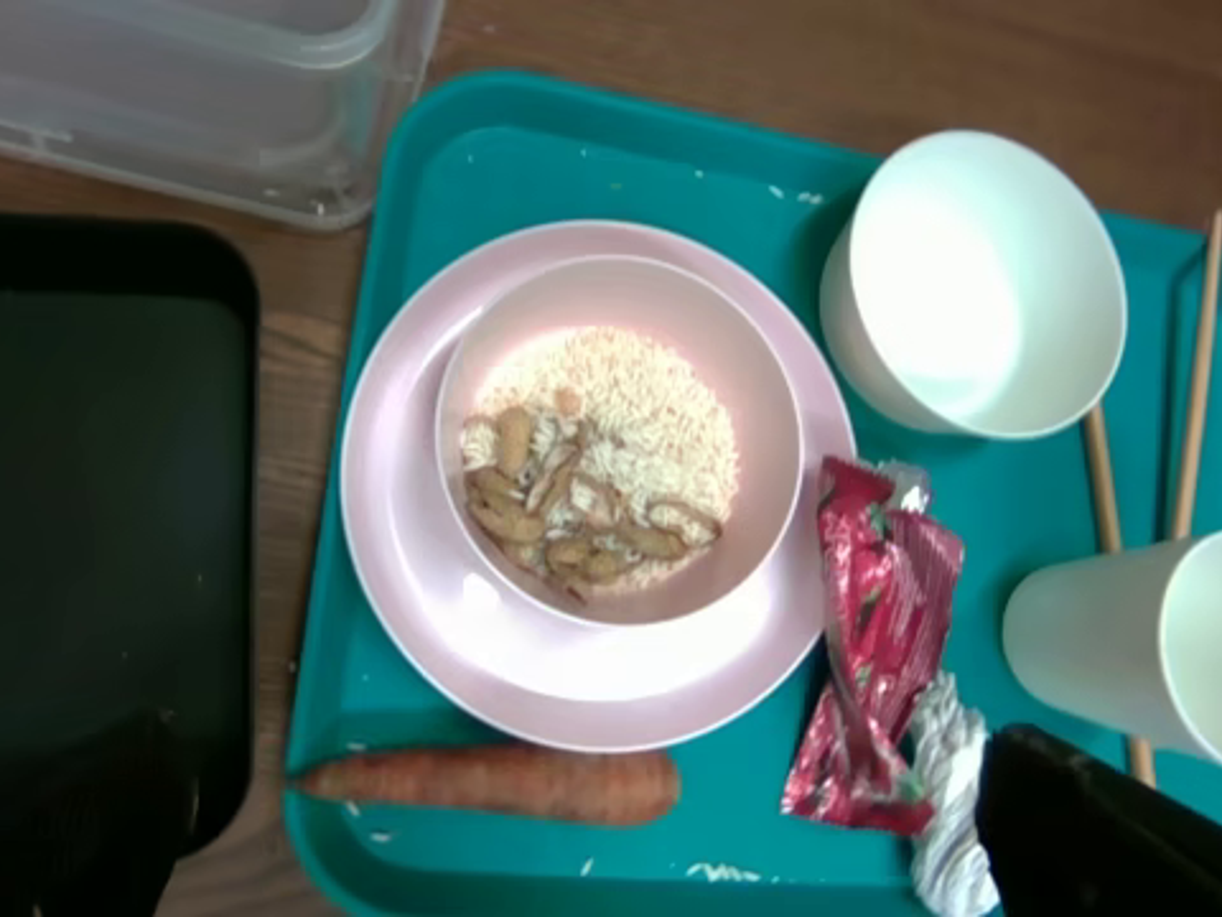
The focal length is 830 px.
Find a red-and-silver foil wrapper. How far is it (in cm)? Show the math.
Pixel: (894, 559)
Edges: (855, 826), (897, 466)
Apparent span = √((897 − 855)² + (826 − 466)²) = 362 px
Actual span ≈ 13.3 cm
Distance = focal length × actual span ÷ apparent span = 830 × 13.3 ÷ 362 = 30.5 cm
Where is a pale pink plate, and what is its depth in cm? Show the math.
Pixel: (581, 686)
Edges: (544, 741), (639, 228)
Apparent span = √((639 − 544)² + (741 − 228)²) = 522 px
Actual span ≈ 18.5 cm
Distance = focal length × actual span ÷ apparent span = 830 × 18.5 ÷ 522 = 29.4 cm
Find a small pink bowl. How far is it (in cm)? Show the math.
Pixel: (632, 294)
Edges: (619, 258), (619, 625)
Apparent span = 625 − 258 = 367 px
Actual span ≈ 12.5 cm
Distance = focal length × actual span ÷ apparent span = 830 × 12.5 ÷ 367 = 28.3 cm
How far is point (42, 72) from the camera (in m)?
0.232
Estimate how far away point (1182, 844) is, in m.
0.066
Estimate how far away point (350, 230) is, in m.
0.306
